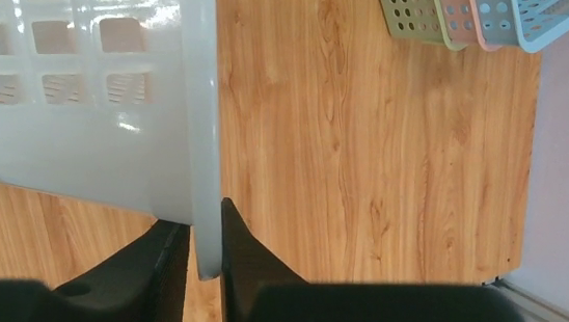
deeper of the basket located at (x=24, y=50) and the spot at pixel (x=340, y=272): The spot at pixel (x=340, y=272)
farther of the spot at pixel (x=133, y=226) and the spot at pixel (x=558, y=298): The spot at pixel (x=558, y=298)
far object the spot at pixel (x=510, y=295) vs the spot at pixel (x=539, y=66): The spot at pixel (x=510, y=295)
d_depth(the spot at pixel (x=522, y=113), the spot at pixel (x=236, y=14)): 244 mm
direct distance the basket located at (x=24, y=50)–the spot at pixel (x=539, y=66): 683 mm
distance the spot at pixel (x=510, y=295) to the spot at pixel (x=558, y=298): 62 mm
